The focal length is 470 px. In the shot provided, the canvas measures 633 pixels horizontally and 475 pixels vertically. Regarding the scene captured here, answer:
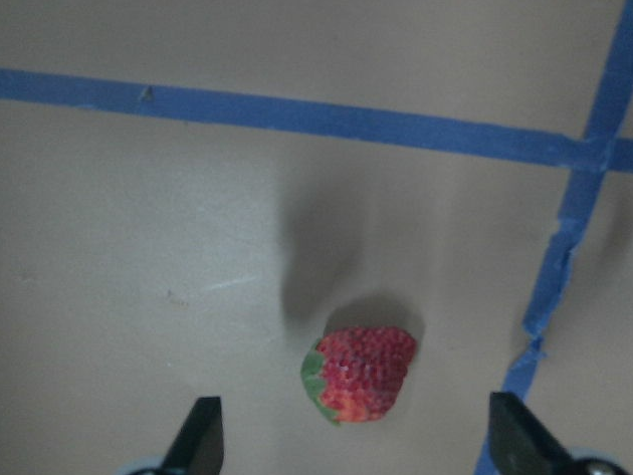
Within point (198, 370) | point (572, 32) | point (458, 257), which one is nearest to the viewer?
point (572, 32)

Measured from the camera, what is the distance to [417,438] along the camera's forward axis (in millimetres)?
182

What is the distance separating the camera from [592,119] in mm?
134

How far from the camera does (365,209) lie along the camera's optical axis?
15.2cm

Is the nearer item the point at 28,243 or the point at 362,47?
the point at 362,47

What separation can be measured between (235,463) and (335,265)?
102 mm

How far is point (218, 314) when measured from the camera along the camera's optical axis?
17.3 cm

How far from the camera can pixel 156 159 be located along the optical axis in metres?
0.155

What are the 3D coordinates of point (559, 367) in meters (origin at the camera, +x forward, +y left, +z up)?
(0.163, -0.085, -0.046)

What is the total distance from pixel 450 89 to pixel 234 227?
0.082 meters

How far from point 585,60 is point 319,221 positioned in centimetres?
9.0

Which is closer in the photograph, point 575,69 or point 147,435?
point 575,69

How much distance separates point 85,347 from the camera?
0.610ft

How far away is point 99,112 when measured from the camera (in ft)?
0.499

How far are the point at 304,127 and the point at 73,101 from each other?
7.6 centimetres

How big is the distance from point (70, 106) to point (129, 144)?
0.072 ft

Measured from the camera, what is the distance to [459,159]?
143 mm

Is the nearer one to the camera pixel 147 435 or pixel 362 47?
pixel 362 47

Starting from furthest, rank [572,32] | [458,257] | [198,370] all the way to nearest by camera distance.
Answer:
[198,370]
[458,257]
[572,32]

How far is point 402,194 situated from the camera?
0.149m

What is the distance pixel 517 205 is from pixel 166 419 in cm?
15.9

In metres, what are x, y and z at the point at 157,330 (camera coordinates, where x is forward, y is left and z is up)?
(0.179, 0.061, -0.036)

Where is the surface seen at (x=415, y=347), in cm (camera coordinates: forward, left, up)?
(16.5, -3.5, -3.9)
